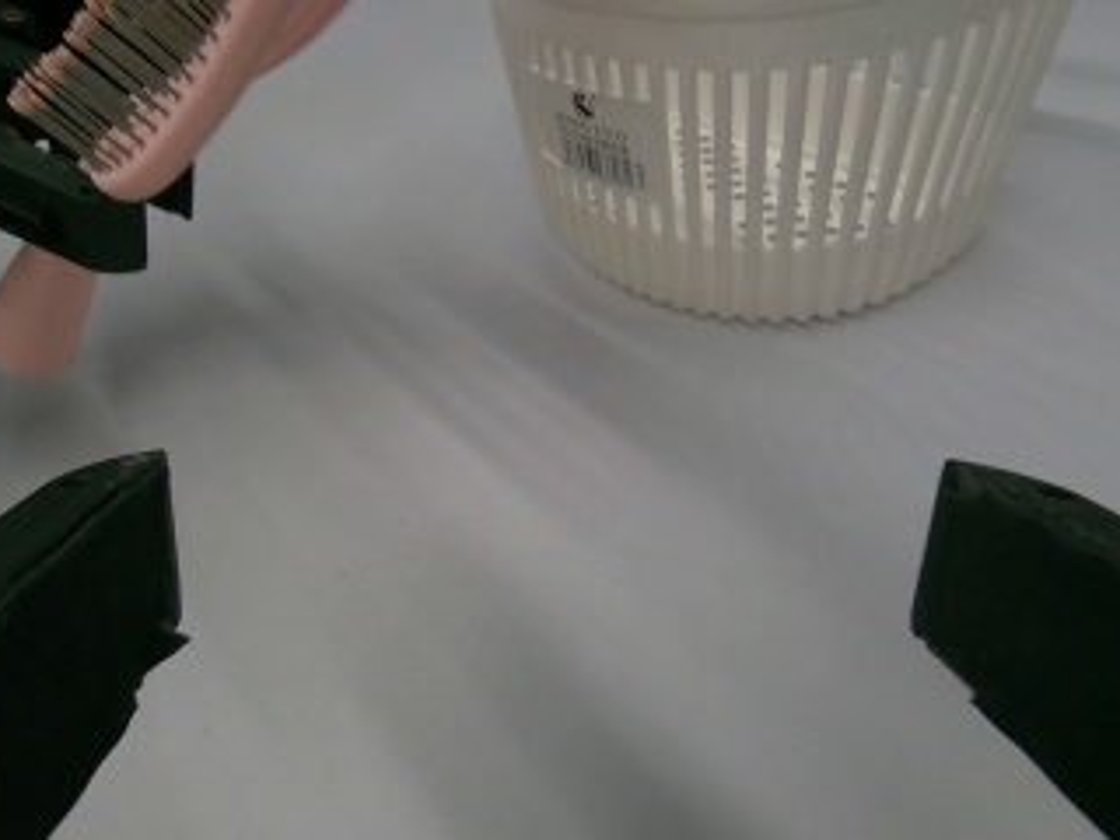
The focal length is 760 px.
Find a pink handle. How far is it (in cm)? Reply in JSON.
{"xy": [33, 313], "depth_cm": 23.4}
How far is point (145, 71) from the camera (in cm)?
15.3
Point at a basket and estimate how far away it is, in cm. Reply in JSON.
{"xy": [771, 138], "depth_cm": 18.1}
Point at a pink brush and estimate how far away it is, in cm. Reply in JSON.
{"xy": [131, 96], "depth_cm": 15.3}
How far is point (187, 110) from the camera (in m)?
0.126
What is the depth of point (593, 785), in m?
0.158
